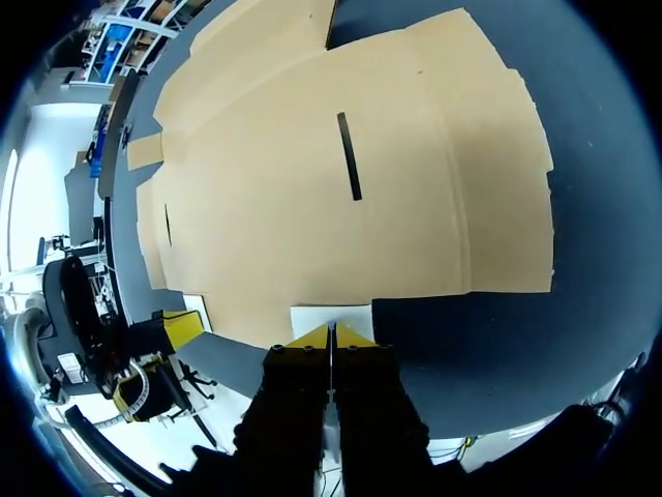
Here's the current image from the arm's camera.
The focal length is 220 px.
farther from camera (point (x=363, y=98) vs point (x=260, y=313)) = point (x=260, y=313)
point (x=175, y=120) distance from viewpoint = 0.170 m
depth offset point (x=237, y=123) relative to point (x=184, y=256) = -0.043 m
